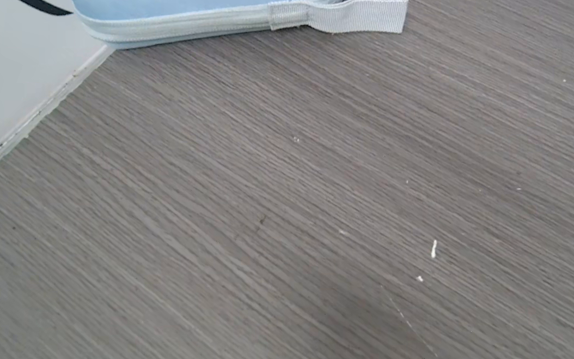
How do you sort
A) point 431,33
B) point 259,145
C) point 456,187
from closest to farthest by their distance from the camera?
1. point 456,187
2. point 259,145
3. point 431,33

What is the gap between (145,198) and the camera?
0.220 m

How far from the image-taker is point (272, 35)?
0.897ft

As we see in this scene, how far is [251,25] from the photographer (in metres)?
0.256

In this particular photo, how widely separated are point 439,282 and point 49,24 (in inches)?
11.73

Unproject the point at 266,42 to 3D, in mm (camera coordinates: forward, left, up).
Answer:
(271, 13, 87)

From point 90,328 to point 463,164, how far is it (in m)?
0.222

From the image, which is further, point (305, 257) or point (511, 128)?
point (511, 128)

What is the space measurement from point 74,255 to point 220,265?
3.20 inches

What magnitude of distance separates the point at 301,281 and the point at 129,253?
0.313ft

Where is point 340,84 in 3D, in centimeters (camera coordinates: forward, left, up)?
(24.9, -3.6, 5.7)

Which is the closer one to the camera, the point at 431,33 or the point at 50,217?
the point at 50,217

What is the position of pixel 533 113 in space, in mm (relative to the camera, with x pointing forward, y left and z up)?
(227, -159, 39)

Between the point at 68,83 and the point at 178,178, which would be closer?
the point at 178,178

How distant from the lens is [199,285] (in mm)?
193

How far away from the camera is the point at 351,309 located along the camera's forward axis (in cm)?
17.9

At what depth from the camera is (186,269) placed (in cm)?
19.8

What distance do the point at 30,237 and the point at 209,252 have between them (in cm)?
10.2

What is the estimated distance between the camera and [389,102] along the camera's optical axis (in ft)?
0.785

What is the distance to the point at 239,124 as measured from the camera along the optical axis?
0.785 feet

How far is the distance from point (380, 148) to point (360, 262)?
0.070 meters

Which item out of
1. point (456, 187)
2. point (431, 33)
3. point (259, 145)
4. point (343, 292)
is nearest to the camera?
point (343, 292)

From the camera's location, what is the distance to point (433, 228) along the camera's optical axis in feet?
0.644
